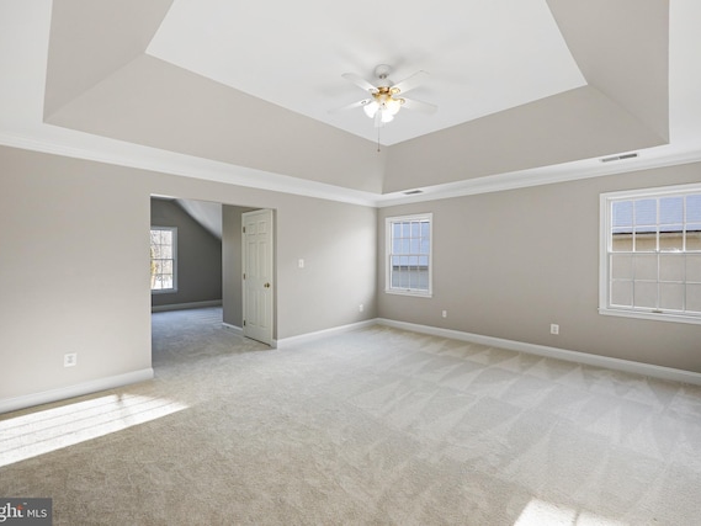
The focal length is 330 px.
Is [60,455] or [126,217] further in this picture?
[126,217]

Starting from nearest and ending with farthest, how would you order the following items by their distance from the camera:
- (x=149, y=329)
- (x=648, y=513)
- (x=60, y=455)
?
1. (x=648, y=513)
2. (x=60, y=455)
3. (x=149, y=329)

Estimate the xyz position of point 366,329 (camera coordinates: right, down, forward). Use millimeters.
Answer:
(321, 1278, 6380)

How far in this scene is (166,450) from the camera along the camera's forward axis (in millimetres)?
2513

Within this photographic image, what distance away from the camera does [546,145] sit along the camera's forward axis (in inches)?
149

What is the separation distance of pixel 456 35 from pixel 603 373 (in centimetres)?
408

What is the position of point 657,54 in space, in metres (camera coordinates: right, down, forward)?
(2.10, -1.43, 2.20)

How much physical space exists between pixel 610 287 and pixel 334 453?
13.2 feet

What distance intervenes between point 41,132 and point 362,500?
13.2 ft

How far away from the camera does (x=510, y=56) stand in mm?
2706

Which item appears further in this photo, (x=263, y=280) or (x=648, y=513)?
(x=263, y=280)

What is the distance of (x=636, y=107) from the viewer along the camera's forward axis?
2.97 m

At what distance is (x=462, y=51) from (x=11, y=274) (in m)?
4.47

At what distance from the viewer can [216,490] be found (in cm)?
207

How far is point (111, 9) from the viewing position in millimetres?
2202

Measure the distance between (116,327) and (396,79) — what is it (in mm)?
3924

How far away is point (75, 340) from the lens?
3.50 metres

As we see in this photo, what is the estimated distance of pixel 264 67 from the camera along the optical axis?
9.64ft

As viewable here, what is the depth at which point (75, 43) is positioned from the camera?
7.63ft

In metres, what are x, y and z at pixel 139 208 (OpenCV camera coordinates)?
(-2.41, -0.63, 3.89)

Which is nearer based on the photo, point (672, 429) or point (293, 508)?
point (293, 508)

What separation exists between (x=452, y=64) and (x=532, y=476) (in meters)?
3.23

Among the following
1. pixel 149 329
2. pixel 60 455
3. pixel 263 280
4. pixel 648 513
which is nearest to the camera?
pixel 648 513
